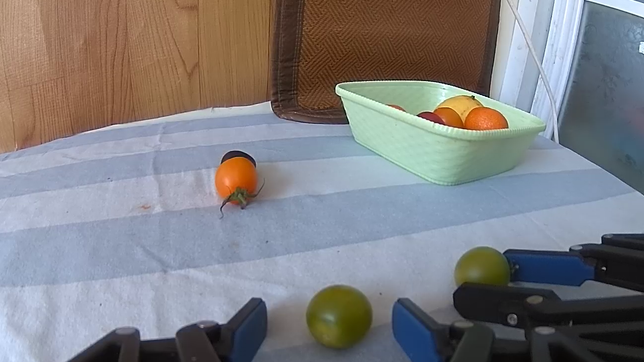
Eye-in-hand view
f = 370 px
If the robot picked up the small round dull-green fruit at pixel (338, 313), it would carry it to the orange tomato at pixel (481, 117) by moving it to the right in the frame.
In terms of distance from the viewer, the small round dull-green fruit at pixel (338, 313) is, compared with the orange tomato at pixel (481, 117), closer.
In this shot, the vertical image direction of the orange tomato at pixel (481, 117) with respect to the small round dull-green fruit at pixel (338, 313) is up.
